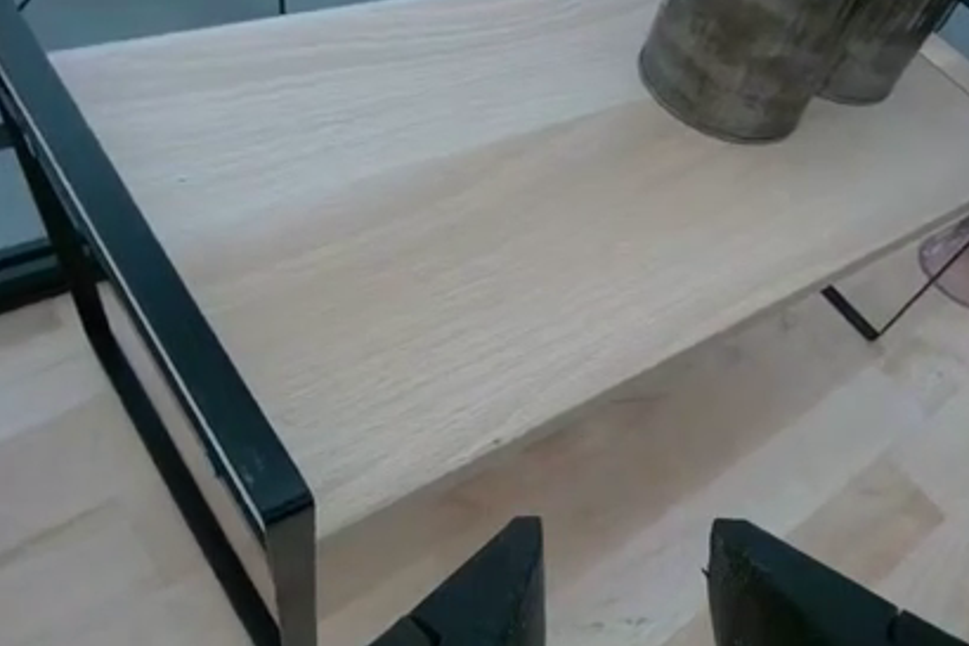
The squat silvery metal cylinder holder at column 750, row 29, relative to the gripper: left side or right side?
right
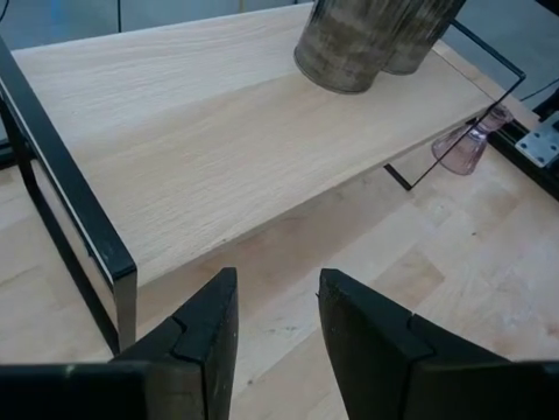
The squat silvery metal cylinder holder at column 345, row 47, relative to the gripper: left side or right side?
right
